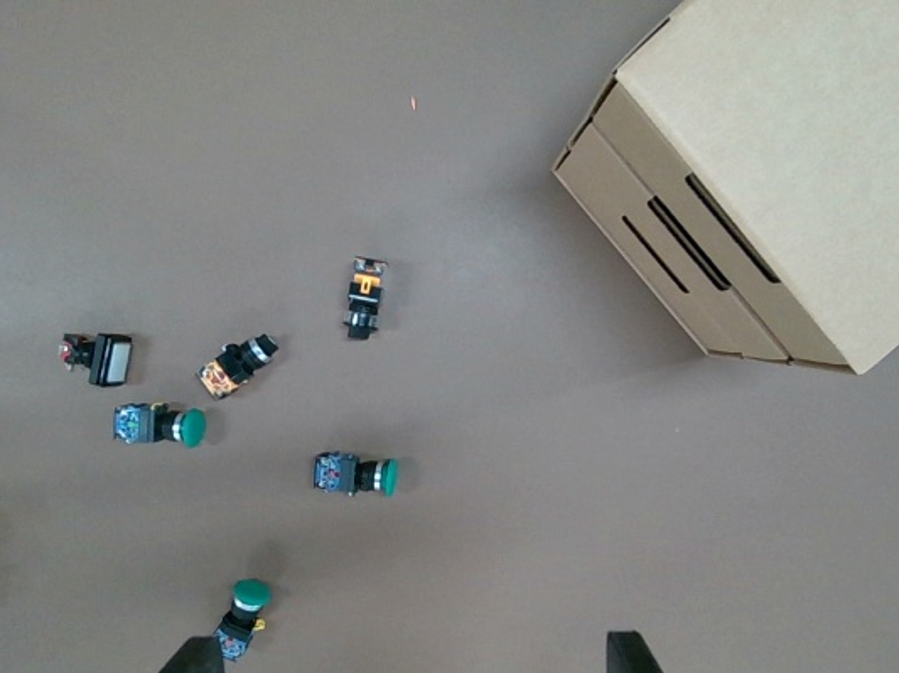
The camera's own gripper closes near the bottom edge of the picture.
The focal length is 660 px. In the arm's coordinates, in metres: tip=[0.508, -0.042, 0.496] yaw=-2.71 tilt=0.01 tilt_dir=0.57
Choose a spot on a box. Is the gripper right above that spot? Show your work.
Box: pixel (783, 159)
Where the gripper would land: (448, 408)
Gap right in the picture ≈ 0.209 m
Gap up in the picture ≈ 0.179 m
Picture right, in the arm's axes = (cos(yaw), sin(yaw)) = (cos(-2.71), sin(-2.71)) = (-0.908, -0.418)
Picture up, in the arm's axes = (-sin(yaw), cos(yaw)) = (0.418, -0.908)
Move = gap right * picture right + gap up * picture up = 0.209 * (-0.908, -0.418) + 0.179 * (0.418, -0.908) = (-0.115, -0.250) m
New position = tip + move = (0.508, -0.042) + (-0.115, -0.250) = (0.393, -0.292) m
Distance to move = sqrt((-0.115)^2 + (-0.250)^2) = 0.275 m
Lined up (within 0.02 m)? 0.275 >= 0.02, so no
